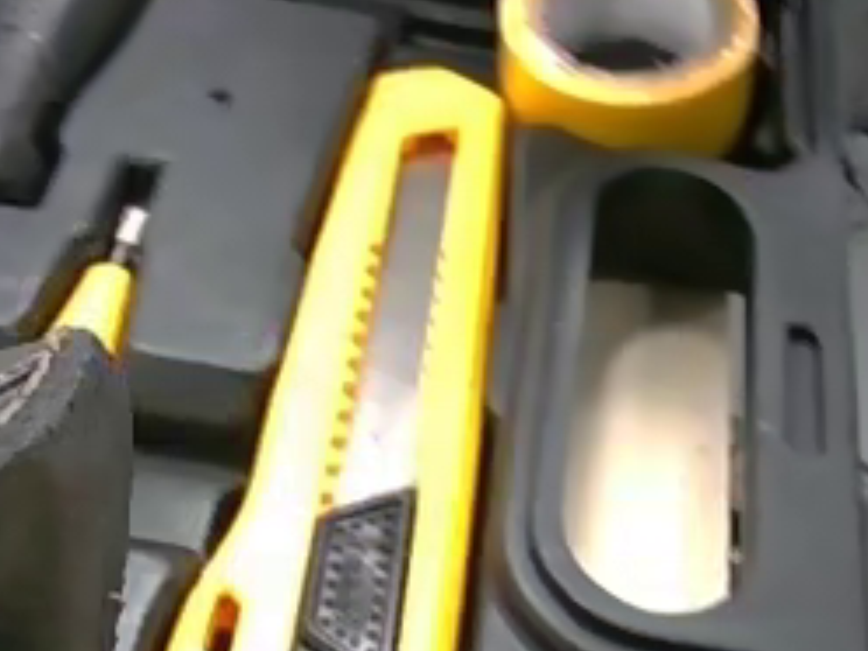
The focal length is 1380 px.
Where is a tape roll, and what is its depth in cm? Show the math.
Location: (628, 36)
Edge pixels: (499, 30), (754, 52)
Size in pixels = sqrt((754 - 499)**2 + (52 - 30)**2) = 256 px
Physical size ~ 4.4 cm
Distance from the camera = focal length * physical size / size in pixels = 1380 * 4.4 / 256 = 23.7 cm
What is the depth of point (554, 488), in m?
0.190
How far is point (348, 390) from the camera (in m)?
0.202
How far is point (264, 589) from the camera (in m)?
0.180
